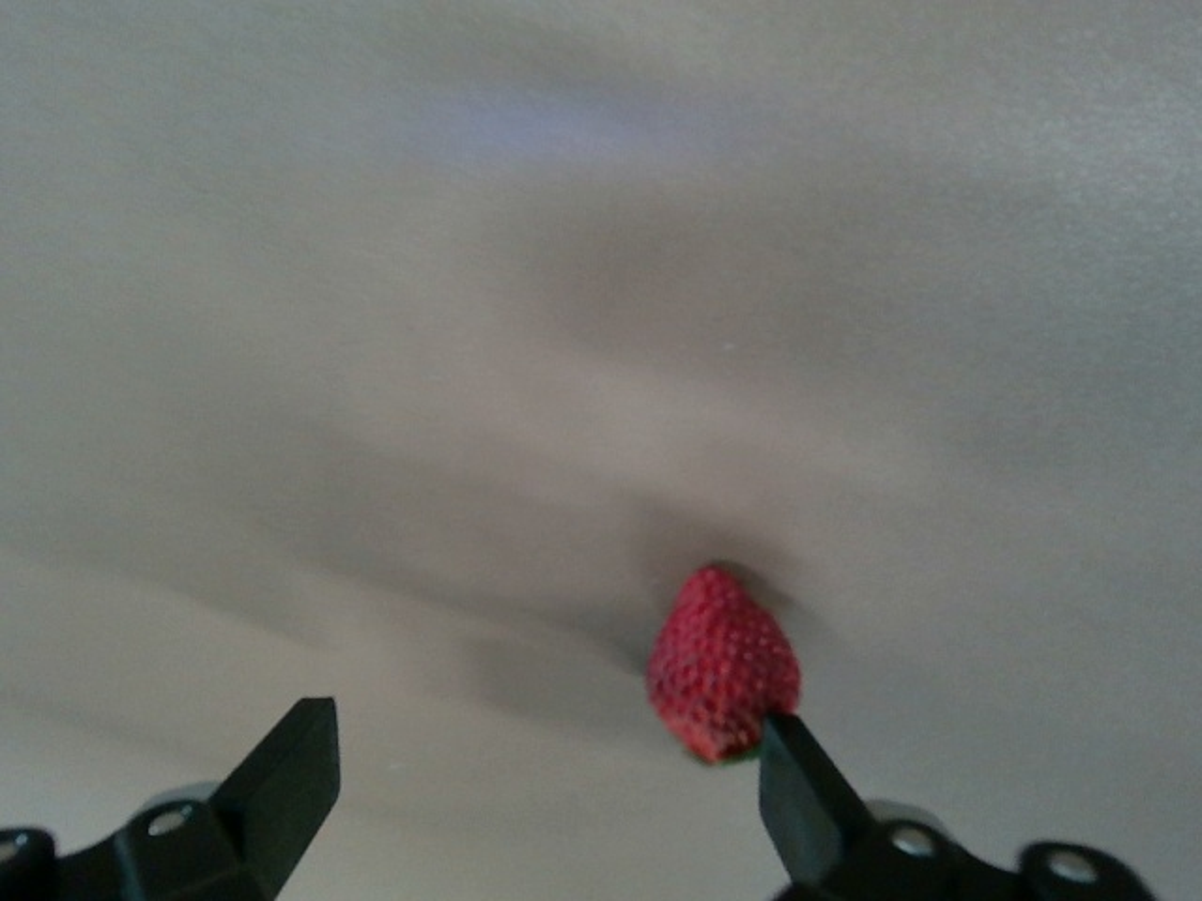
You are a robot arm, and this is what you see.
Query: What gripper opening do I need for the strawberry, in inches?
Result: 1.2 inches
